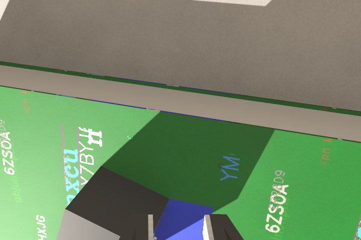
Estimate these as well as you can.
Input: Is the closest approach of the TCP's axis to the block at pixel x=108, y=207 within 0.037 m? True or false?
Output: true
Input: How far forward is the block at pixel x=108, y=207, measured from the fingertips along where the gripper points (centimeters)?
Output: 2.1
